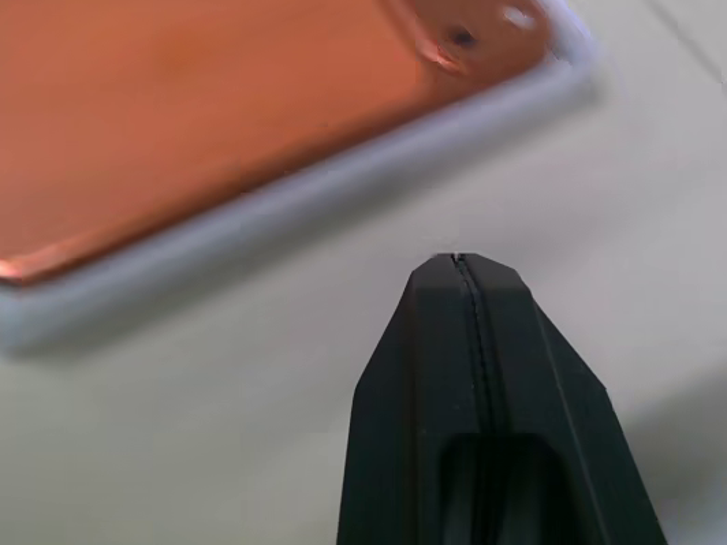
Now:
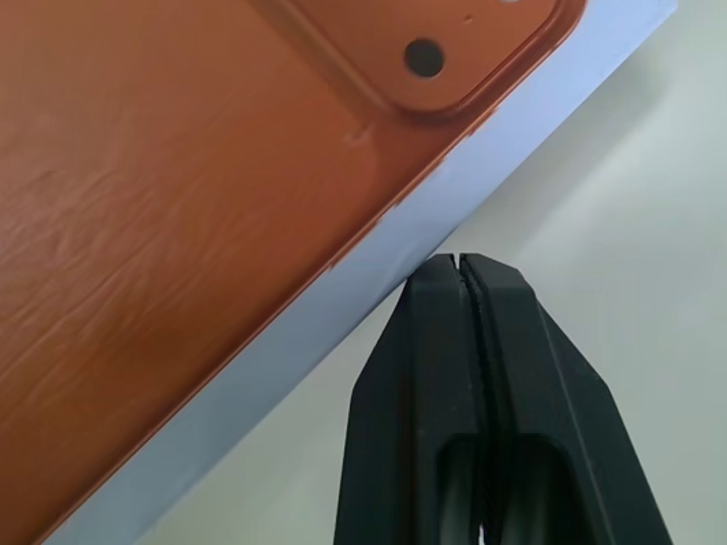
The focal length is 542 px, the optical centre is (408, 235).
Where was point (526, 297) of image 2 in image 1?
on the gripper
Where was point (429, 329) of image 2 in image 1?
on the gripper
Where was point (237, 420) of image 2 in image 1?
out of view
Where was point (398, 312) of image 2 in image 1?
on the gripper
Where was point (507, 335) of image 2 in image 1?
on the gripper
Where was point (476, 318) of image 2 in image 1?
on the gripper
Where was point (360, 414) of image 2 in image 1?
on the gripper
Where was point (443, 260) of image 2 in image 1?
on the gripper
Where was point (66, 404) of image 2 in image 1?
out of view
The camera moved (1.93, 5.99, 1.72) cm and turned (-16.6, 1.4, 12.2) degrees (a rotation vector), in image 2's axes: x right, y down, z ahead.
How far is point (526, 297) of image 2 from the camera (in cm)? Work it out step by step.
In image 1: it moves with the camera, so can't triangulate
Depth ~ 7.9 cm
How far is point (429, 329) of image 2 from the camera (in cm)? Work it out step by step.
In image 1: it moves with the camera, so can't triangulate
Depth ~ 7.2 cm
